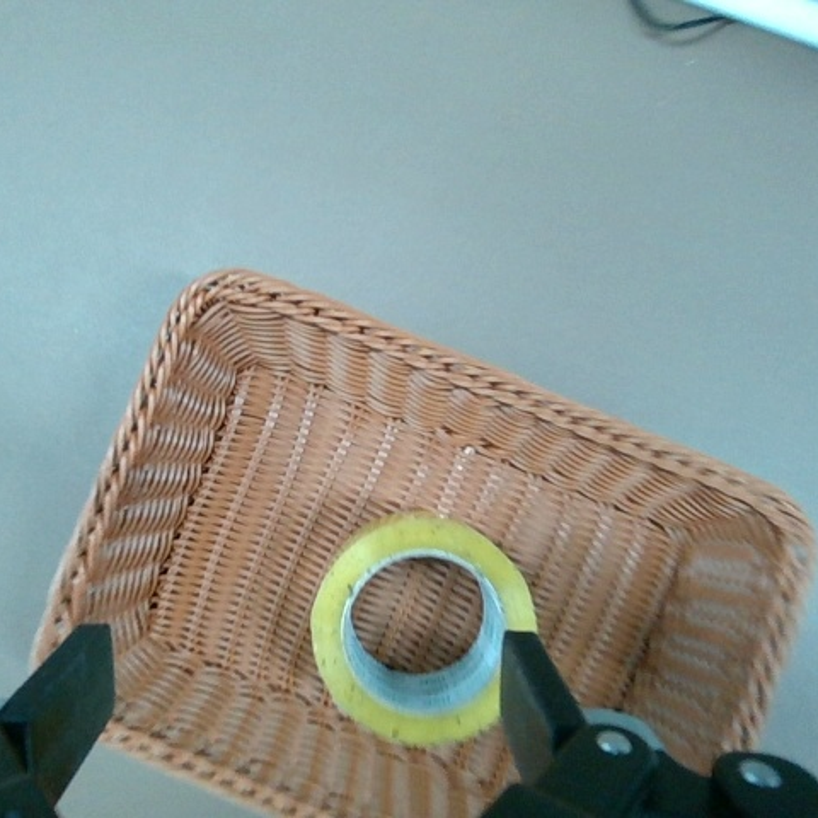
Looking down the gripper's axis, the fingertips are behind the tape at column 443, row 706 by 16.1 cm.
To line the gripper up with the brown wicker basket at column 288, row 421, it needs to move 2.5 cm left.
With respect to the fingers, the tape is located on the right.
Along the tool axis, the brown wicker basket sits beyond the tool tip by 22.6 cm.
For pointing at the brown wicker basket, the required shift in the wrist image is up.
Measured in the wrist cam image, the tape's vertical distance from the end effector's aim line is 9.9 cm down.
